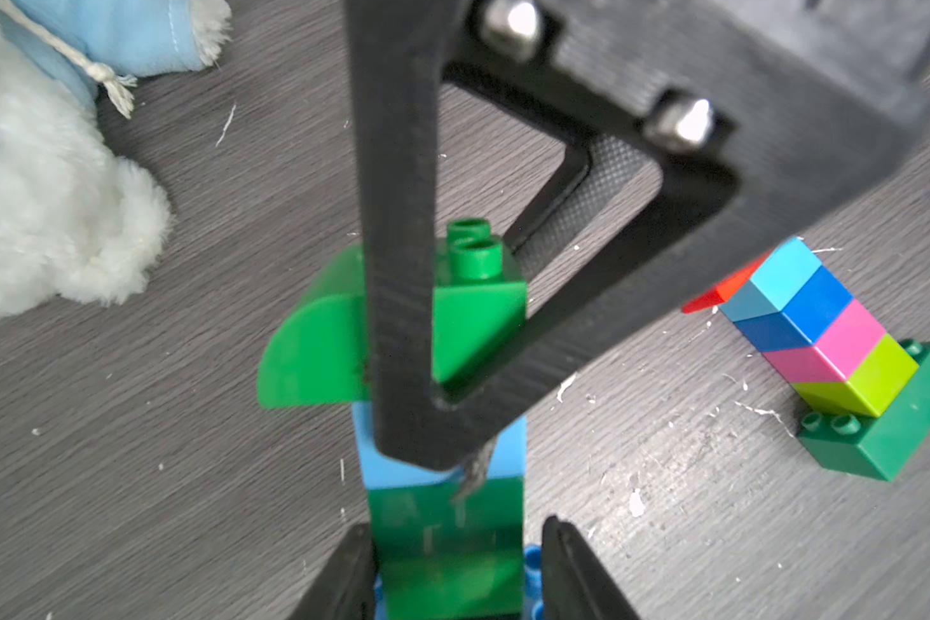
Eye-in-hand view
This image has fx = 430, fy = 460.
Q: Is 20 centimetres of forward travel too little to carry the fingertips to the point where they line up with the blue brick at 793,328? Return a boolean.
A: false
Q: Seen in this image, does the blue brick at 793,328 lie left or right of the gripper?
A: right
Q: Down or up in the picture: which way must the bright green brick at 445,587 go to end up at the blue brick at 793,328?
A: up
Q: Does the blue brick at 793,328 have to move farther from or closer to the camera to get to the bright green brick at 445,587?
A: closer
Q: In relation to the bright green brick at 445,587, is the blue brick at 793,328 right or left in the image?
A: right
